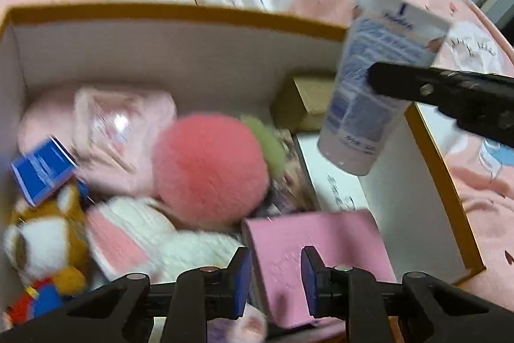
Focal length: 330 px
Checking the pompom at pixel (209,164) against the pink wallet at pixel (343,237), the farther from the camera turns out to be the pink wallet.
The width across the pompom at pixel (209,164) works out to 2.9 inches.
